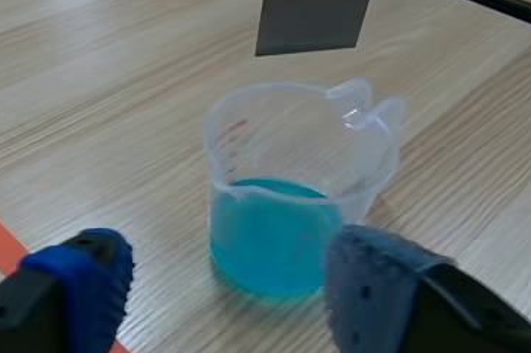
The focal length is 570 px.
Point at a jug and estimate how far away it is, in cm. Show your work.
Position in the image: (303, 154)
Endpoints: (302, 83), (312, 290)
Span in pixels = sqrt((312 - 302)^2 + (290 - 83)^2) = 207 px
Actual span: about 11.1 cm
Depth = focal length * actual span / span in pixels = 570 * 11.1 / 207 = 30.6 cm
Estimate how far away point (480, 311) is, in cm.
9.6
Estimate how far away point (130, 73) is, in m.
0.47
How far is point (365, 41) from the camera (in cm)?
51.4
